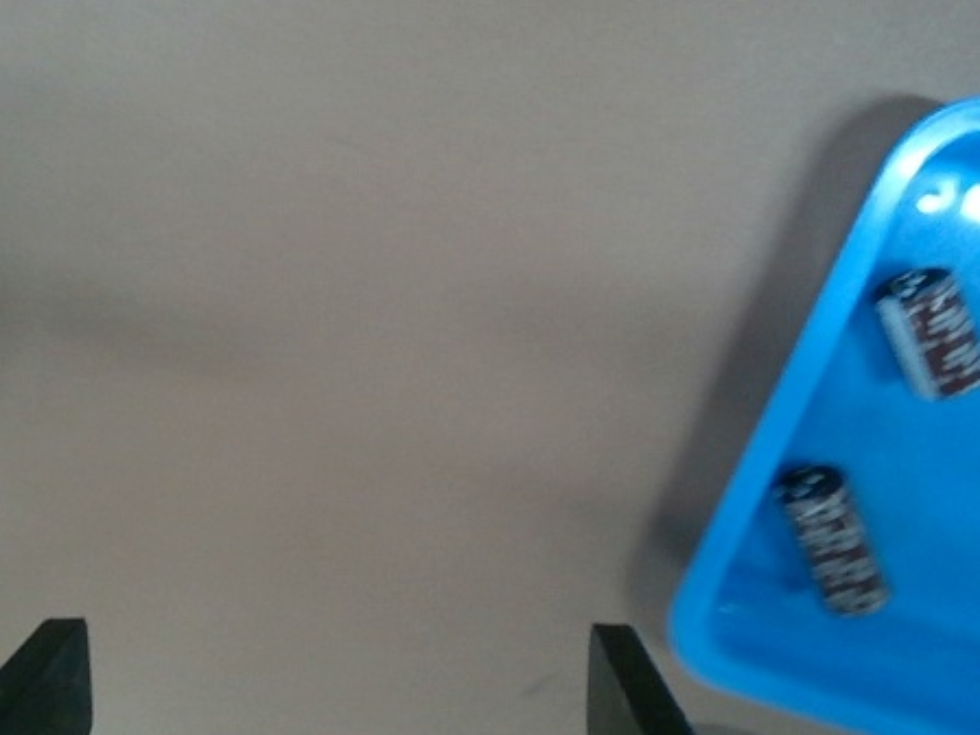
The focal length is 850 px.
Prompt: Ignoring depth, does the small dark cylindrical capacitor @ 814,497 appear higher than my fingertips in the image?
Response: yes

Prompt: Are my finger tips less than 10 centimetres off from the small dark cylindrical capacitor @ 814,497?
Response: no

